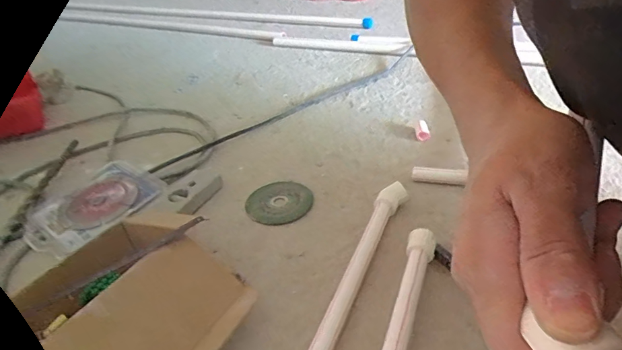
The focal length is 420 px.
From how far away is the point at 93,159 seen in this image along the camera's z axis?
2.331 feet

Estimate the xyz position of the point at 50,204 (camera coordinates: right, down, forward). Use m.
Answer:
(-0.372, 0.043, 0.603)

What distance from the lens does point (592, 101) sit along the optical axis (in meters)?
0.198

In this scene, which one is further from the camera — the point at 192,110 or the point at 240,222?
the point at 192,110

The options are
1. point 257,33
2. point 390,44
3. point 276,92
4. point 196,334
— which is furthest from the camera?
point 257,33

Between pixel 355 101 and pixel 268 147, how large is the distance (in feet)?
0.751

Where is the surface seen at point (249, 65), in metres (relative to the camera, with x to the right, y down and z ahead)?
(-0.149, -0.265, 1.025)

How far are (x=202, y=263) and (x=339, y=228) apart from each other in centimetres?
19.1

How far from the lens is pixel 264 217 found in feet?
1.853

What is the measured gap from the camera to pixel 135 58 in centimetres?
110.4

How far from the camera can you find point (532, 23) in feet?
0.603

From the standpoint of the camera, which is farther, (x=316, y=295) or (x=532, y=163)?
(x=316, y=295)

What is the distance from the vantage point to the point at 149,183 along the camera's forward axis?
24.35 inches

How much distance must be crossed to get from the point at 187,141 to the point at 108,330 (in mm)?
435

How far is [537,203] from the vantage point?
6.83 inches

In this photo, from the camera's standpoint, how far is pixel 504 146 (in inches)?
7.80

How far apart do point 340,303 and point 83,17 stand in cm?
135.5

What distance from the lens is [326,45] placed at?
1114 mm

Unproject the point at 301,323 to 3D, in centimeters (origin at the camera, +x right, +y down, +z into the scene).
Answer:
(-1.0, 15.2, 43.3)

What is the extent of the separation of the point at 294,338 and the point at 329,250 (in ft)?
0.399

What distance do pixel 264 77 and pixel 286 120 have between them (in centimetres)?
22.8

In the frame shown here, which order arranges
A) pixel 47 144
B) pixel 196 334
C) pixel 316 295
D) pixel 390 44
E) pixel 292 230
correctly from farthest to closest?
pixel 390 44, pixel 47 144, pixel 292 230, pixel 316 295, pixel 196 334

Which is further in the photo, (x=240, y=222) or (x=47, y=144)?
(x=47, y=144)
